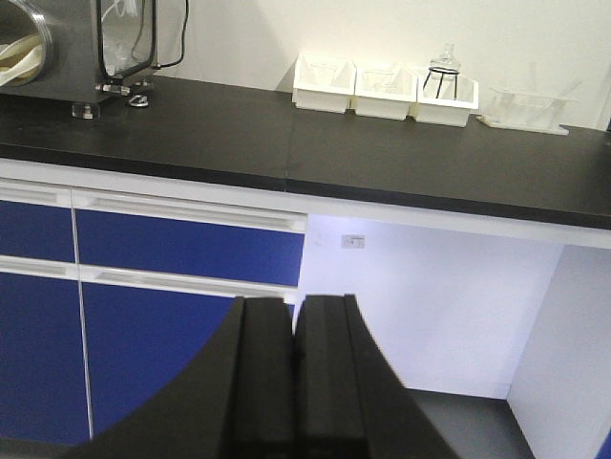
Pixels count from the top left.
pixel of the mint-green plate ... Can't see any mint-green plate
distance from camera to pixel [280, 180] (centimeters) ... 74
pixel [413, 58] range from camera (centimeters) ... 136
Distance (the grey apparatus seen at [66, 47], pixel [362, 430]) (centimeters) ... 93
the black counter seen at [429, 163] or pixel [398, 47] farther away ... pixel [398, 47]
